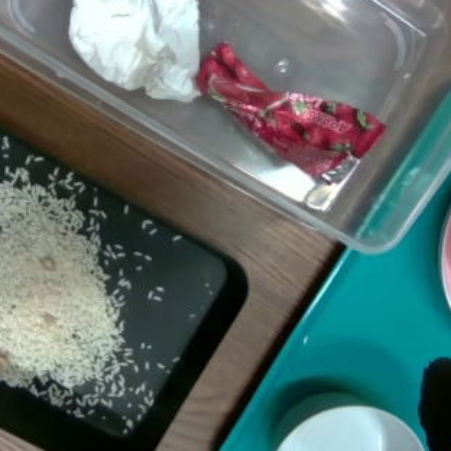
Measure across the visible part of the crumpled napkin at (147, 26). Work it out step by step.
True size ≈ 8.5 cm
Edge pixels: (70, 26), (198, 26)
Apparent size = 198 - 70 = 128 px
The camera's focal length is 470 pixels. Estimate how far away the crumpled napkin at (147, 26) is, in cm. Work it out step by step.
Depth = focal length · true size / apparent size = 470 · 8.5 / 128 = 31.2 cm
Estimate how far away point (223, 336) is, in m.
0.354
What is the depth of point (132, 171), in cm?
35.3
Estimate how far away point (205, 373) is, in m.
0.372
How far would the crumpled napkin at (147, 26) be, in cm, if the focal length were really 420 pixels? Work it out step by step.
Depth = focal length · true size / apparent size = 420 · 8.5 / 128 = 27.9 cm
